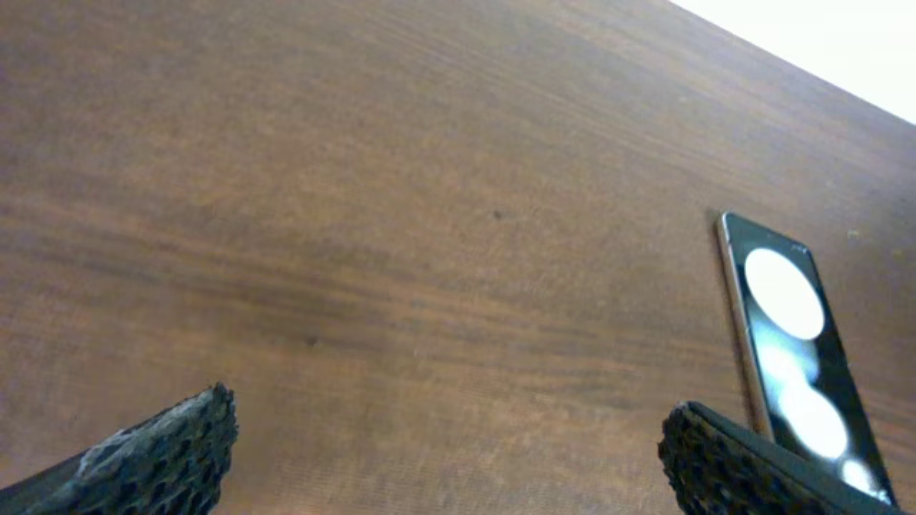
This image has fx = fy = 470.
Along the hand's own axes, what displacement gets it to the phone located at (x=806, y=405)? right by 0.172 m, then down by 0.093 m, then forward by 0.101 m
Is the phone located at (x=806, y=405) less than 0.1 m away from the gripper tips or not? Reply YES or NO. NO
